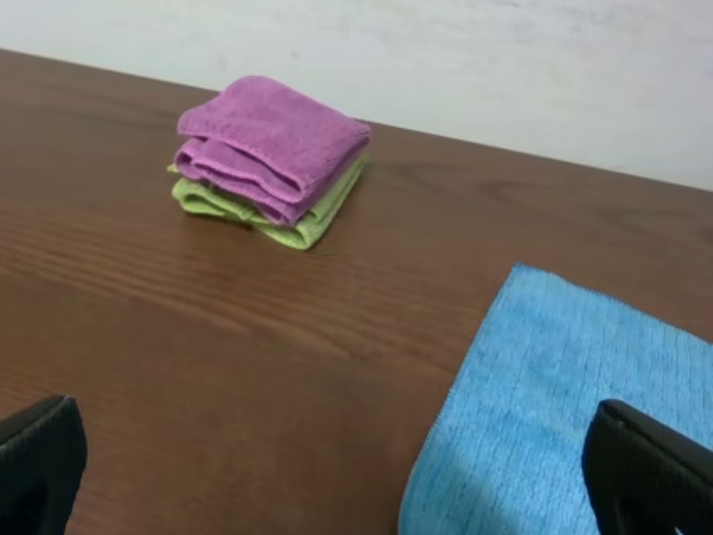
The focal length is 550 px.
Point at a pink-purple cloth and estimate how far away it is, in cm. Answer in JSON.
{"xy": [271, 147], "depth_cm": 38.2}
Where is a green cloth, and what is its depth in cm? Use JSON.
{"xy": [204, 201], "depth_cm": 41.5}
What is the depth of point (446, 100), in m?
0.616
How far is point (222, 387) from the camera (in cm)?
29.4
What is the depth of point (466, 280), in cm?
39.8
